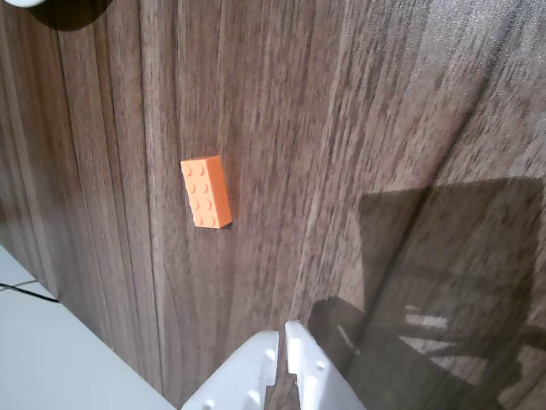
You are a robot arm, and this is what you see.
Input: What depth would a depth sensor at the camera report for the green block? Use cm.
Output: I don't see a green block.
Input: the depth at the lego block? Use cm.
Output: Measured from the camera, the lego block is 14.2 centimeters away.
